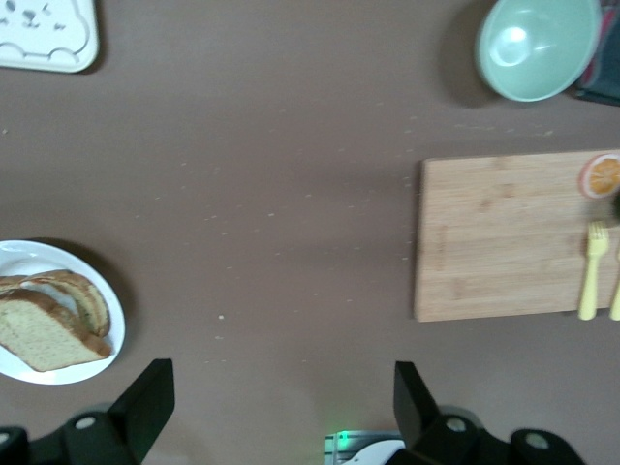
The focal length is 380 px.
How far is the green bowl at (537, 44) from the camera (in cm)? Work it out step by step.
Physical span ~ 12.0 cm
Edges: (477, 50), (594, 50)
Span in pixels = 594 - 477 = 117 px
Depth = focal length * physical span / span in pixels = 380 * 12.0 / 117 = 39.0 cm
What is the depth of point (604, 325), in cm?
58.4
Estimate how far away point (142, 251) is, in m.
0.508
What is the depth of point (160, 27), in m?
0.414
